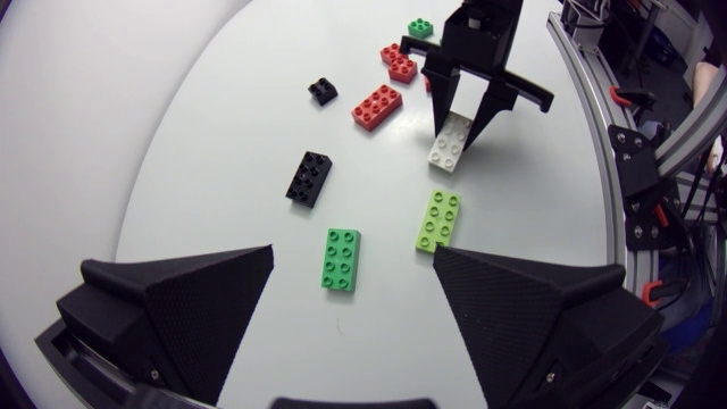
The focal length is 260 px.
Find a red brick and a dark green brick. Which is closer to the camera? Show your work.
Red brick: pixel (376, 105), depth ≈ 31.1 cm
Dark green brick: pixel (341, 257), depth ≈ 25.4 cm
Comparison: 25.4 < 31.1
Answer: dark green brick
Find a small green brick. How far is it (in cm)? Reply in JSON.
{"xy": [422, 28], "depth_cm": 35.7}
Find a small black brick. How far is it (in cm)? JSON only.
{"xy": [323, 90], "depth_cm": 35.1}
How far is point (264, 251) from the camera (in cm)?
10.2
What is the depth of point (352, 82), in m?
0.37
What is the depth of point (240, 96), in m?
0.43
